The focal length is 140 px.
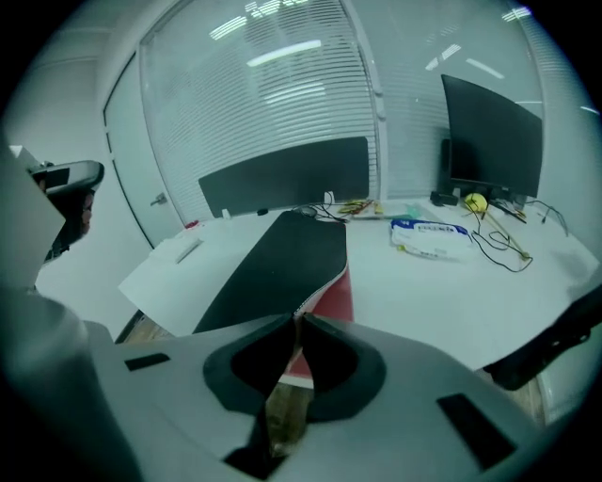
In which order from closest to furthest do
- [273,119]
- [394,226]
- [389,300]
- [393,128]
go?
[389,300], [394,226], [393,128], [273,119]

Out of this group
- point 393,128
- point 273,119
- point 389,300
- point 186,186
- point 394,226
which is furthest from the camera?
point 186,186

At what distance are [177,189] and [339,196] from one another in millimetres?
970

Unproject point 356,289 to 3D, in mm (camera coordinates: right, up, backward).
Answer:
(91, -76, -217)

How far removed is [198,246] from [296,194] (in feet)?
1.493

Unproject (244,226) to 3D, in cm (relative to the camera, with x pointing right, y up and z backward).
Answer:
(-23.4, 6.7, -56.1)

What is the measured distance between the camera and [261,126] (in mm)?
478

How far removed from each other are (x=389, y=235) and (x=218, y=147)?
781 mm

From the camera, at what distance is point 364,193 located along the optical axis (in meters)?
0.517

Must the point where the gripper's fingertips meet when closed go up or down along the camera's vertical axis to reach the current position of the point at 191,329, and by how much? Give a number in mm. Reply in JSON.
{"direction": "down", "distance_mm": 108}

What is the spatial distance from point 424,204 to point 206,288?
2.231ft

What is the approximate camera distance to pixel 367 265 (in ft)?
0.834

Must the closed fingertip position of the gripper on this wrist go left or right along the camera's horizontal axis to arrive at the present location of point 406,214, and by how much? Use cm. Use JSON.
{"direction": "right", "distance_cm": 30.2}

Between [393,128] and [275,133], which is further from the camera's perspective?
[275,133]

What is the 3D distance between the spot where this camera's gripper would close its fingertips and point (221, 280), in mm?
270

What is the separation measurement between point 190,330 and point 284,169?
0.574m

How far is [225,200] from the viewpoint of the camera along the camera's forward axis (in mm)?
653

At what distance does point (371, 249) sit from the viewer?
0.287 meters

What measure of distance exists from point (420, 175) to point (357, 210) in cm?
35.1

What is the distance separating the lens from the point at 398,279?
20.9cm

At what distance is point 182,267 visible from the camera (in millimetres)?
386

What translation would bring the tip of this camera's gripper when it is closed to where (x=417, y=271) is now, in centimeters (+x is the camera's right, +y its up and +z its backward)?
(21.4, 0.2, -10.3)

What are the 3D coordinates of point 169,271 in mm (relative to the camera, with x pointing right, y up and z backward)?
(-450, -99, -382)

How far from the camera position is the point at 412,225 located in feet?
0.913

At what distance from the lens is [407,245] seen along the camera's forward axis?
0.246 meters

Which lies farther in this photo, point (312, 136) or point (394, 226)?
point (312, 136)

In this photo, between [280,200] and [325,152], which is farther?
[280,200]
